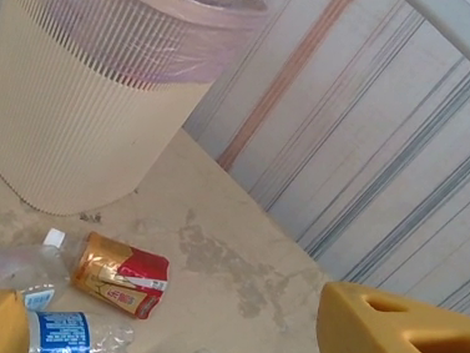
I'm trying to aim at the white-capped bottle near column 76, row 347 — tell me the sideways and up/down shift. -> Left 7.3 cm, down 25.6 cm
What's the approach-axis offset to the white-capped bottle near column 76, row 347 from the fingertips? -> 20.3 cm
